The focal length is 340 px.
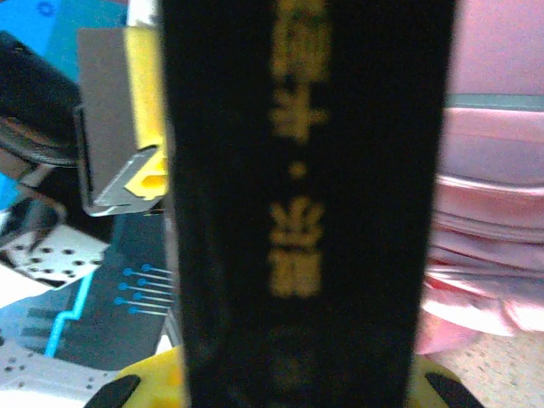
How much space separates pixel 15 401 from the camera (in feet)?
1.27

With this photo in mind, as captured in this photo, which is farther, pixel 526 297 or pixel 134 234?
pixel 134 234

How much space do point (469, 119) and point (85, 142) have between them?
0.23 meters

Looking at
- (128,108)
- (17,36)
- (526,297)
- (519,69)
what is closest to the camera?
(128,108)

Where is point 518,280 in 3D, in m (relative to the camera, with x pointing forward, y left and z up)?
(0.183, -0.134, -0.042)

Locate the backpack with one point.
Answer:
(501, 171)

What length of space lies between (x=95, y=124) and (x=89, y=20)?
2.492ft

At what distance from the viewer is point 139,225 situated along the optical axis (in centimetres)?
81.1

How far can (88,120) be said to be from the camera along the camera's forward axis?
0.12 meters

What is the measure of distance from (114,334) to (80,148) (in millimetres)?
820

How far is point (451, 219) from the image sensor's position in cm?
21.8

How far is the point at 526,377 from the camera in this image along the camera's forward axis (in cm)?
21.5

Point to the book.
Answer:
(309,197)

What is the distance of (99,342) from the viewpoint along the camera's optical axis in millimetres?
805

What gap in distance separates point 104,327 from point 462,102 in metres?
0.86

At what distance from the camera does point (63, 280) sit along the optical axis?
25.8 centimetres

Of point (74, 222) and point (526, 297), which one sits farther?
point (74, 222)

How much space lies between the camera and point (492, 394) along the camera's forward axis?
22.7cm

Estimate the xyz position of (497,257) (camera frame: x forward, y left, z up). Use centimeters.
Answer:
(19.2, -12.9, -3.0)
